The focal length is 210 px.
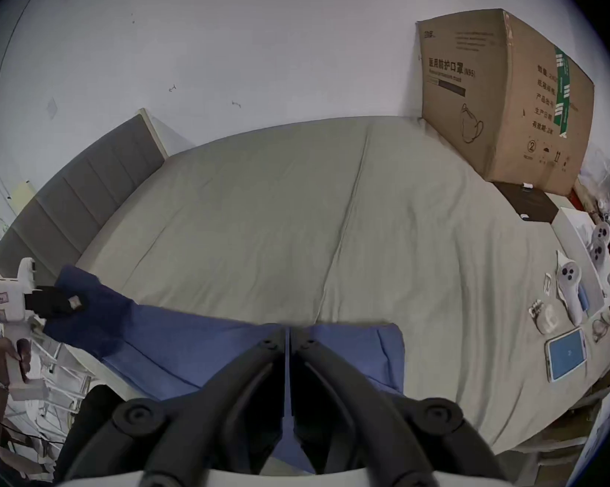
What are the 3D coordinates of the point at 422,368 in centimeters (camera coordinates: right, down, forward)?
(15.5, 16.0, 21.5)

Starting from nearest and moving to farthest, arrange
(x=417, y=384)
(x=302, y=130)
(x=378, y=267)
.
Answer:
(x=417, y=384)
(x=378, y=267)
(x=302, y=130)

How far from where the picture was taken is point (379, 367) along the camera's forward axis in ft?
0.716

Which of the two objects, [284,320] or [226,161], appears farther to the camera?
[226,161]

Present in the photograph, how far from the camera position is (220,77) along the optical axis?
0.769 meters

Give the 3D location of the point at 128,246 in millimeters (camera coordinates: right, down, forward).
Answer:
(-544, 9, 497)

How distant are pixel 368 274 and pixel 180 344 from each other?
12.39 inches

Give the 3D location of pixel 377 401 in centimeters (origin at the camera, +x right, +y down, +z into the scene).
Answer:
(2.3, 4.8, 5.0)

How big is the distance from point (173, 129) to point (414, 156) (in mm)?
1262

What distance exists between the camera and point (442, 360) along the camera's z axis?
0.214 metres

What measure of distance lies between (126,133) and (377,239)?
4.244 ft

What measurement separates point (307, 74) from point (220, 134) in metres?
0.573

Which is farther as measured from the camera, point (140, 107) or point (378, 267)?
point (140, 107)

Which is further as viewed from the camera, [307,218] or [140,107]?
[140,107]

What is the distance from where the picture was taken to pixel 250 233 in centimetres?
42.9

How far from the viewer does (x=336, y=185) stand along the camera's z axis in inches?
19.59

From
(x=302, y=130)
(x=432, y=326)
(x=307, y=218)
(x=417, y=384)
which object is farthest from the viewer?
(x=302, y=130)

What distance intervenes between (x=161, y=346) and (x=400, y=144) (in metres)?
0.829

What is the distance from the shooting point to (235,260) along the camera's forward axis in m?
0.387

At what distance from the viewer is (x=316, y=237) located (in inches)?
15.47

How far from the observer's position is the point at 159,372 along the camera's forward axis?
0.747ft

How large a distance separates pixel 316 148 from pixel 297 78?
0.460 m

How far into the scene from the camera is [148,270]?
409mm
